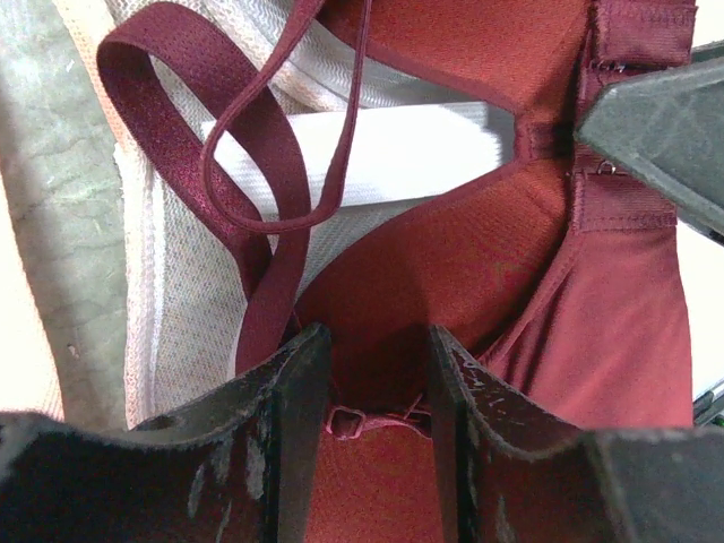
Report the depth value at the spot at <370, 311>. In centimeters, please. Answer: 14.9 centimetres
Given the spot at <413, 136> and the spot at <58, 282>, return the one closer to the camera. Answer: the spot at <58, 282>
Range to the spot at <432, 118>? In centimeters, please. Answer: 14.1 centimetres
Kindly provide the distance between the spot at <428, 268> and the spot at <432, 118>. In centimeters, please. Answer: 4.4 centimetres
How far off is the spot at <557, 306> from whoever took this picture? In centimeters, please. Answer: 16.1 centimetres
